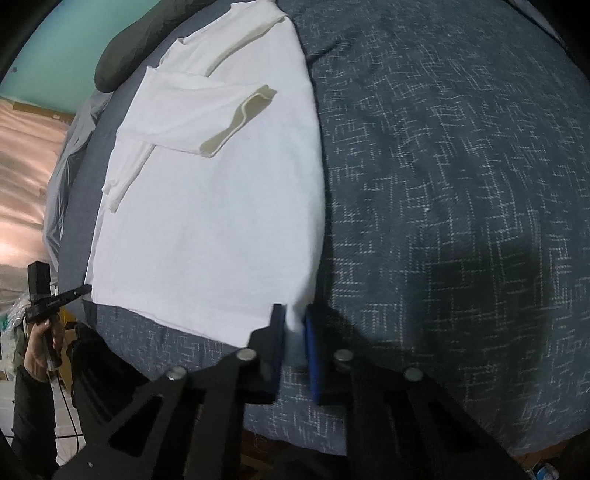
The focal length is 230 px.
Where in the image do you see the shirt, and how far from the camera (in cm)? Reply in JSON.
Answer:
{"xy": [221, 206], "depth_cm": 19.1}

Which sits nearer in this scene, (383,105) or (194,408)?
(194,408)

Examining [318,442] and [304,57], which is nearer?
[318,442]

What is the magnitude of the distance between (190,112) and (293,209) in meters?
0.226

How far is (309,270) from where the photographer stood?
13.7cm

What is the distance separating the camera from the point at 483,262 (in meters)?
0.097

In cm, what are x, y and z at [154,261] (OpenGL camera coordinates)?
(-16.3, -1.1, -22.9)

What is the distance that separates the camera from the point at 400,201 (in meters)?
0.126

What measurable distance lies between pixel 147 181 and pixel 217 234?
0.635 ft

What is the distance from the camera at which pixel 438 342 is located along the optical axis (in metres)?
0.102

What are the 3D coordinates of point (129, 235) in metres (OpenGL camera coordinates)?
(-0.246, 0.026, -0.276)

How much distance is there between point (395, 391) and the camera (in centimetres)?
6.2

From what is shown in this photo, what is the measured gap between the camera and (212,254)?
0.185 meters

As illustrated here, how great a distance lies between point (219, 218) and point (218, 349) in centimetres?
11.1

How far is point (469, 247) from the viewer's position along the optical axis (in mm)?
102

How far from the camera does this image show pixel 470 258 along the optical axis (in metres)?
0.101

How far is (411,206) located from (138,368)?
352 mm

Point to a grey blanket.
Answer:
(70,155)

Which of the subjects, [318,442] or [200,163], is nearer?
[318,442]
